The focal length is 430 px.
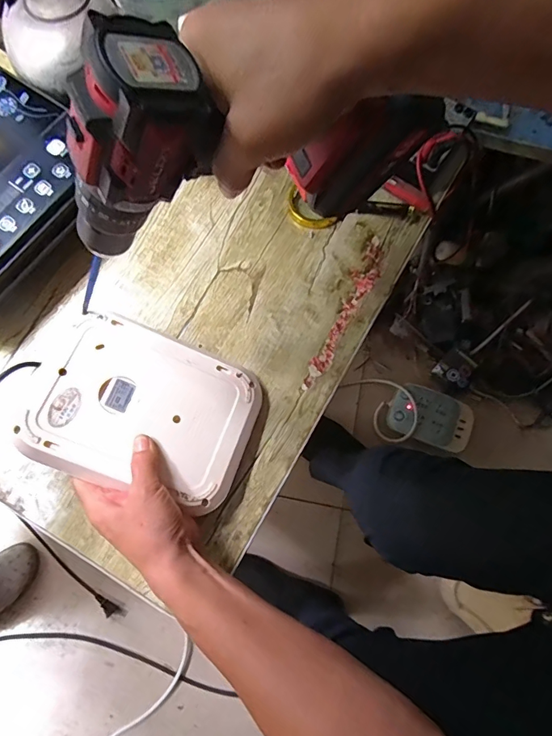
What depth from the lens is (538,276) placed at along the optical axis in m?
0.908

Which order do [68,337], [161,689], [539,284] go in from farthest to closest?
[539,284] > [161,689] > [68,337]

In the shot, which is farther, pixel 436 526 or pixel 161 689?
pixel 161 689

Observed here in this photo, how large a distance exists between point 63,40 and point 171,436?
1.535 ft

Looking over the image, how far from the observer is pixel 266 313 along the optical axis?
0.514m

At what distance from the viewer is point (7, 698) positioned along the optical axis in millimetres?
768

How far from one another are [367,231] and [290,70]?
0.340m

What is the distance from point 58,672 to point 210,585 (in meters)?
0.698

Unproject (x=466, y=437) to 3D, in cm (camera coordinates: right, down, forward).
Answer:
(40.9, 15.4, 91.5)

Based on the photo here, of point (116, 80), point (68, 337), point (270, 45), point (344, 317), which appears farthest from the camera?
point (344, 317)

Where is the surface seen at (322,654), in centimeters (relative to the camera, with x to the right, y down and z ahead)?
(3.7, 23.0, 32.5)

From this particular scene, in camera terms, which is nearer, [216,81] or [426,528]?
[216,81]

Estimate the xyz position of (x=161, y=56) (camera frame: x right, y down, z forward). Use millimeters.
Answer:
(-55, -148, 222)

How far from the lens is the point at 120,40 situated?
0.213 m

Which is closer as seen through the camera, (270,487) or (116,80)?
(116,80)

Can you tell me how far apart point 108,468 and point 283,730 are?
0.261 meters

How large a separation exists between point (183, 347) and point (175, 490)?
0.484 feet

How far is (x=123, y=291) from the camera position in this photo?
1.701ft

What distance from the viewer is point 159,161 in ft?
0.785

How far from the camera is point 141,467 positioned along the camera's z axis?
1.257 feet

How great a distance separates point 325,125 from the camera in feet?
0.843

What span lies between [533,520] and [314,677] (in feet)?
0.852

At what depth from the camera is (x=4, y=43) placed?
0.559m
